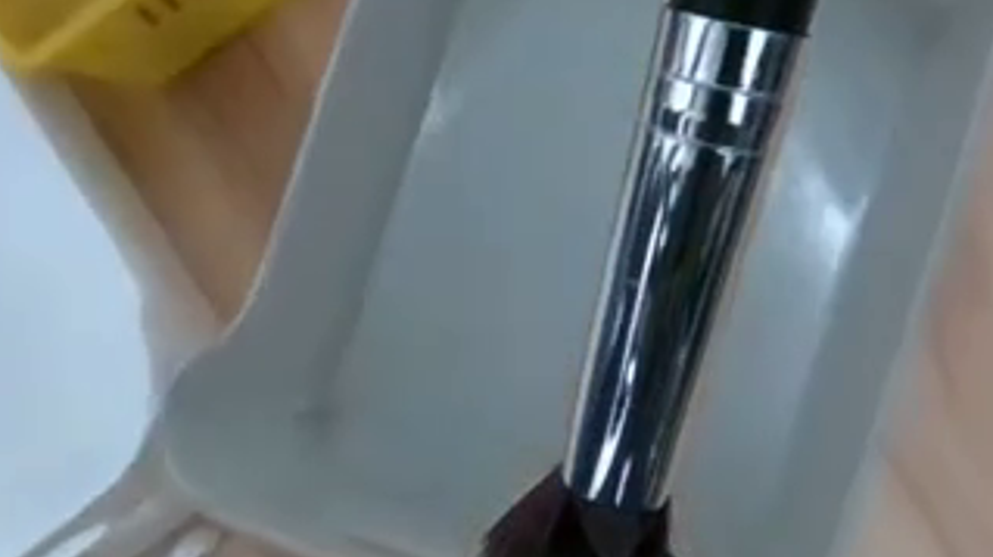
Taking min over x of the image's centre point and the paintbrush, which would be picked, the centre or the object?
Answer:
The centre
To slide the paintbrush away from the centre of the photo, which side of it should I push, right or left?
Answer:
Left
